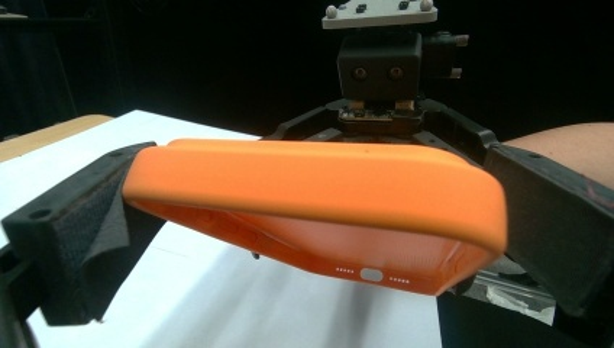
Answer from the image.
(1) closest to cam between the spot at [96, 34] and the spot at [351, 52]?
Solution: spot at [351, 52]
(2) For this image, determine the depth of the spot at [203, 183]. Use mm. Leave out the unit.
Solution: 64
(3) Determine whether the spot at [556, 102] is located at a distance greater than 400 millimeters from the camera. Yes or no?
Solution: Yes.
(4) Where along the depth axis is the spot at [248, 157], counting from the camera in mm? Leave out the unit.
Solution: 64
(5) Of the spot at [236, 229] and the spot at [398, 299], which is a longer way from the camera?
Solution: spot at [398, 299]
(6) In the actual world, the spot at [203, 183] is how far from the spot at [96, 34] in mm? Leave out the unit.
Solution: 1471
